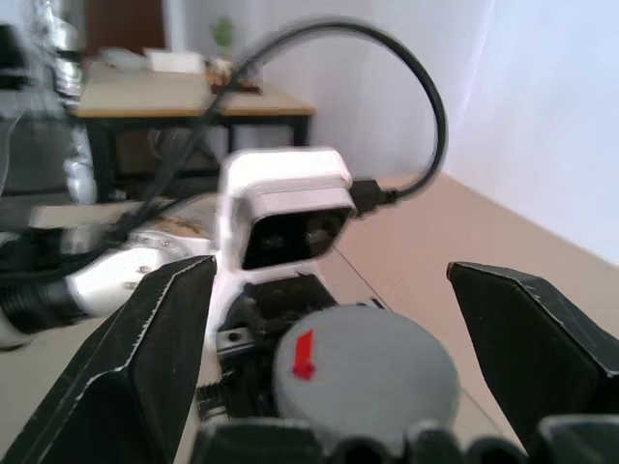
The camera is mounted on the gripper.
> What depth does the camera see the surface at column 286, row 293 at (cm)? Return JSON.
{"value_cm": 16.3}
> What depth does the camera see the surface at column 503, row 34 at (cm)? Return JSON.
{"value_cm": 70.8}
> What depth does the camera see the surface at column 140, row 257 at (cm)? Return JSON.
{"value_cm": 21.9}
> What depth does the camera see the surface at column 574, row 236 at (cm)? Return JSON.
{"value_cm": 64.2}
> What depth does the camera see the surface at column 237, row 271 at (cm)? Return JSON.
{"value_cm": 16.3}
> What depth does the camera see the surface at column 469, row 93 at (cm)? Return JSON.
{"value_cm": 78.6}
